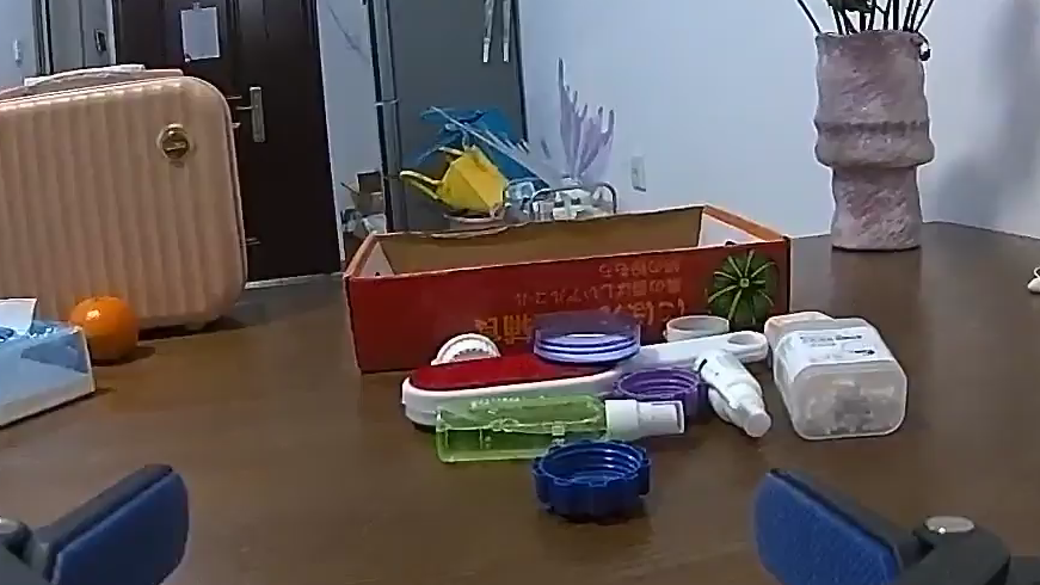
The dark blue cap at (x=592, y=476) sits 40.0 centimetres from the camera.
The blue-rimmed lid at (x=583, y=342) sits 52.3 centimetres from the camera.
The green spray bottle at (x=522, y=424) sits 45.6 centimetres from the camera.
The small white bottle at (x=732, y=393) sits 46.8 centimetres from the camera.
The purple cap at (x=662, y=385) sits 50.0 centimetres from the camera.
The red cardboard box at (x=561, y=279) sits 61.2 centimetres from the camera.
